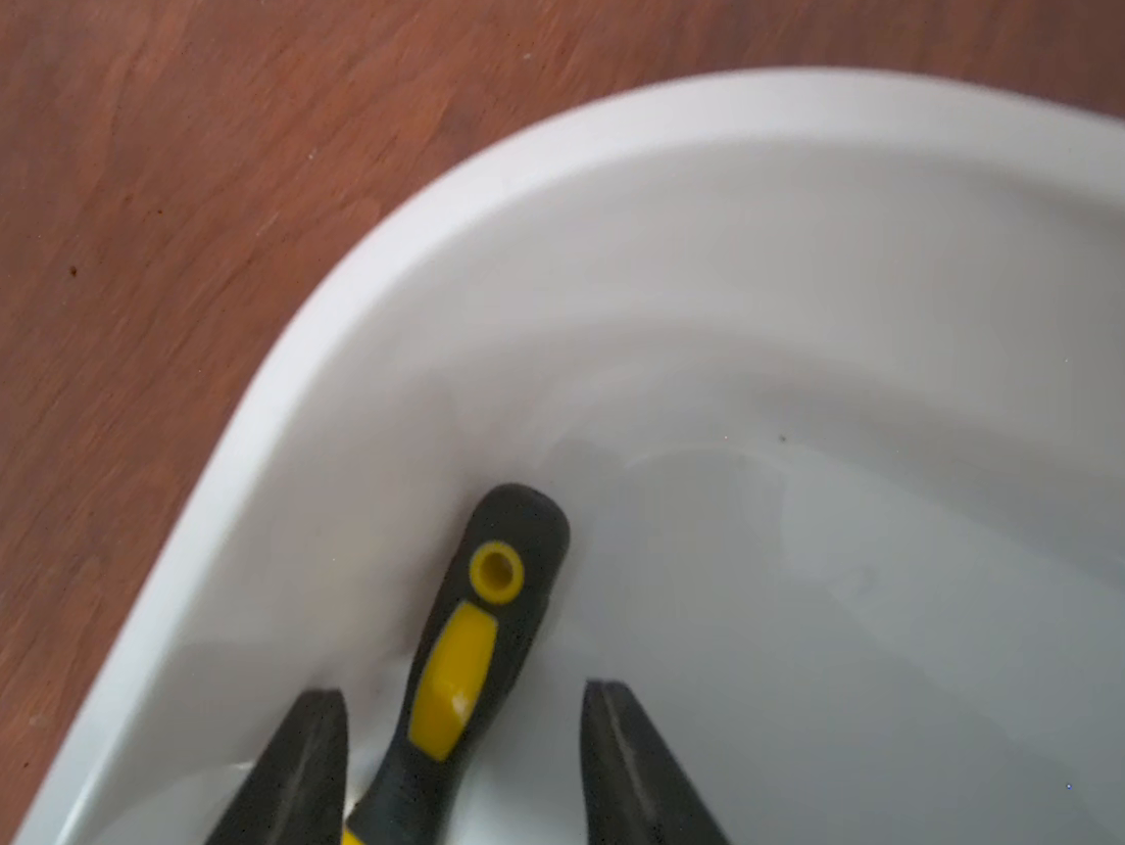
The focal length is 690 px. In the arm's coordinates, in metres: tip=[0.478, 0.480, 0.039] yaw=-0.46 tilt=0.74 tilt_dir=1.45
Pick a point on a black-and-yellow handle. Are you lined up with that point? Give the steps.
Black-and-yellow handle: at (466, 668)
Spot straight below the gripper: (496, 721)
Error right in the image ≈ -0.004 m
Error up in the image ≈ 0.007 m
Image right, in the arm's axes = (cos(yaw), sin(yaw)) = (cos(-0.46), sin(-0.46)) = (0.896, -0.444)
Image up, in the arm's axes = (-sin(yaw), cos(yaw)) = (0.444, 0.896)
Move = error right × image right + error up × image up = -0.004 × (0.896, -0.444) + 0.007 × (0.444, 0.896) = (0.000, 0.008) m
Goal = tip + move = (0.478, 0.480) + (0.000, 0.008) = (0.478, 0.488) m
Distance to move = √(0.000² + 0.008²) = 0.008 m
Lined up (within 0.02 m)? 0.008 < 0.02, so yes
